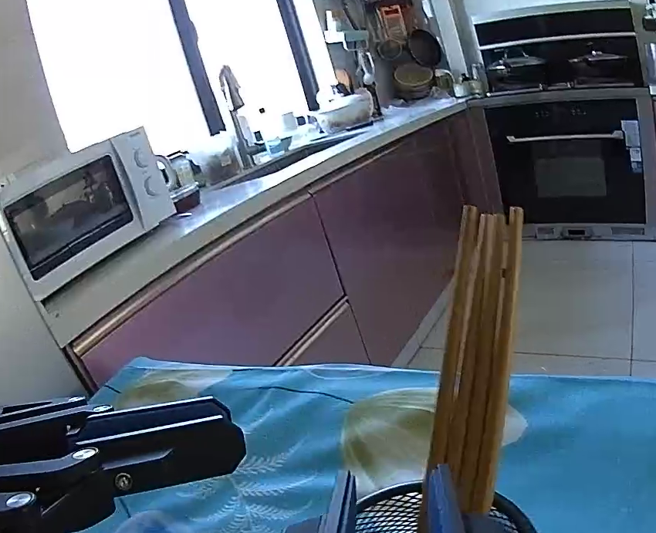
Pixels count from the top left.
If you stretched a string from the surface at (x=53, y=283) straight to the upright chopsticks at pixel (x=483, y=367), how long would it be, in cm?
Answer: 94.1 centimeters
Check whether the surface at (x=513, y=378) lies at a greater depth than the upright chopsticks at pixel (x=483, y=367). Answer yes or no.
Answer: yes
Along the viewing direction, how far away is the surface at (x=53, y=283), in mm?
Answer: 862 millimeters
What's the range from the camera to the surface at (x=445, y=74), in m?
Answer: 2.596 meters
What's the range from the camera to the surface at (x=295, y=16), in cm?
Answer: 227.8 centimeters
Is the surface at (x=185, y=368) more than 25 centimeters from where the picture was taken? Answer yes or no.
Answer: yes
